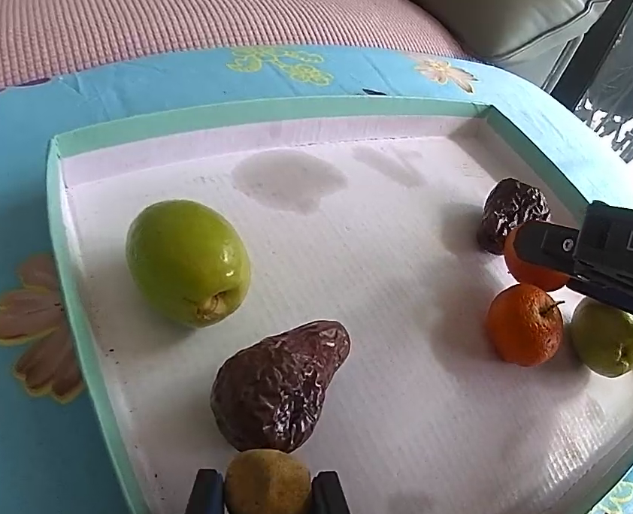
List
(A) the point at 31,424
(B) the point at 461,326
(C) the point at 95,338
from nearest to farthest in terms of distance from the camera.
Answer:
(A) the point at 31,424 < (C) the point at 95,338 < (B) the point at 461,326

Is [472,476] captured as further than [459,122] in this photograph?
No

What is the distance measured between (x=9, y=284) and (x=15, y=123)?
12.5 cm

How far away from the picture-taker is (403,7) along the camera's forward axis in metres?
0.54

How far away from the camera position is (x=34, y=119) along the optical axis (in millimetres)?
230

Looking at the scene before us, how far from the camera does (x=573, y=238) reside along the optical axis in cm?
16.1

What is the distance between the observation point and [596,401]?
0.639 ft

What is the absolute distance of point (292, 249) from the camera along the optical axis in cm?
20.2

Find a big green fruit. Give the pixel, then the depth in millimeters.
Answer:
(186, 261), 141 millimeters

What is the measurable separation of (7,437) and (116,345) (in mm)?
51

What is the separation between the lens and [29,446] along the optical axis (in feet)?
0.39

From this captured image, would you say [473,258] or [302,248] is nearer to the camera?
[302,248]

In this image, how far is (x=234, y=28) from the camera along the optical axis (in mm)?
383

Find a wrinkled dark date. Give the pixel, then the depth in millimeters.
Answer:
(280,385), 125 millimeters

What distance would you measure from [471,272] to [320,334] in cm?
11.1

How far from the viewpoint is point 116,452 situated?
3.98 inches

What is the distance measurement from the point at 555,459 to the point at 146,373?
0.561 feet

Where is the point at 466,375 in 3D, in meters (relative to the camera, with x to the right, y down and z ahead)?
(0.064, 0.047, 0.181)

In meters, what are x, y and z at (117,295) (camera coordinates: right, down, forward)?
(-0.075, 0.013, 0.164)

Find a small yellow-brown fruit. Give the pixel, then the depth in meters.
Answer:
[269, 494], 0.101 meters
